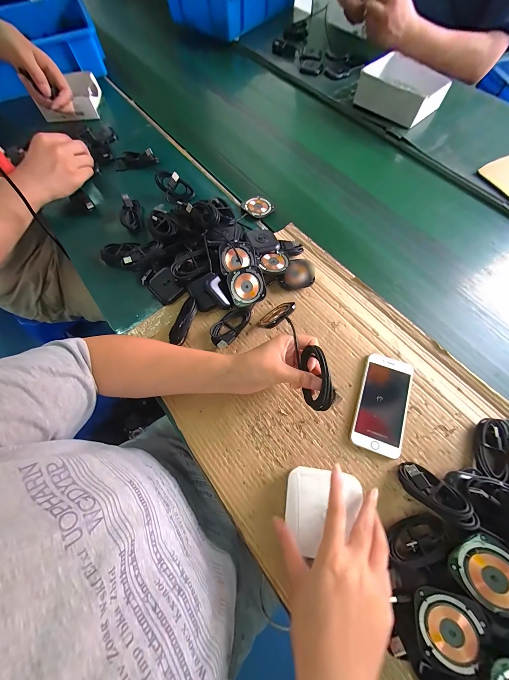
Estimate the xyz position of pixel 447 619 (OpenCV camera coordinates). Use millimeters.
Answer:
(193, 278, 245)

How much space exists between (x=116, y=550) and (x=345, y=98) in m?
1.000

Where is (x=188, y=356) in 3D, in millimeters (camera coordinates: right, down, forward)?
(-88, 22, 328)

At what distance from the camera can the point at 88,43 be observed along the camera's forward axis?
2.181 feet

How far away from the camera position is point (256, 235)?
434 mm

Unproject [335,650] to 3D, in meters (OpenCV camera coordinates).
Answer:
(0.064, 0.244, 0.194)

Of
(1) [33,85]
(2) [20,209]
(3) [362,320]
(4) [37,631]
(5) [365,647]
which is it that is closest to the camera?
(4) [37,631]

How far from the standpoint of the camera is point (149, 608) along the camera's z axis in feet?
0.682

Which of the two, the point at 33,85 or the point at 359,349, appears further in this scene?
the point at 33,85

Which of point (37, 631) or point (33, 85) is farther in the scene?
point (33, 85)

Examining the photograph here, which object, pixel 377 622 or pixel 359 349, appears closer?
pixel 377 622

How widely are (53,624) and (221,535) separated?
21.6 cm

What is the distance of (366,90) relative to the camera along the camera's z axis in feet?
1.961

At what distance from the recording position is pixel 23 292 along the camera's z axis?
635 mm

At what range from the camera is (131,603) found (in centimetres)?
20.3

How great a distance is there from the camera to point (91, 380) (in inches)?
12.56

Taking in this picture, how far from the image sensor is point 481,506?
278 mm

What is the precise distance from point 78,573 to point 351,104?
99.1cm

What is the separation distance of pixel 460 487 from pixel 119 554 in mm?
374

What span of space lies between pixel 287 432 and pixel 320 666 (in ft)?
0.654

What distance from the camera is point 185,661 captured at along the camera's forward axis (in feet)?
0.648

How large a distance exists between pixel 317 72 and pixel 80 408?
1007 mm

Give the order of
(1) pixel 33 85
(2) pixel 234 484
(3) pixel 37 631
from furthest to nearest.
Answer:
(1) pixel 33 85 → (2) pixel 234 484 → (3) pixel 37 631
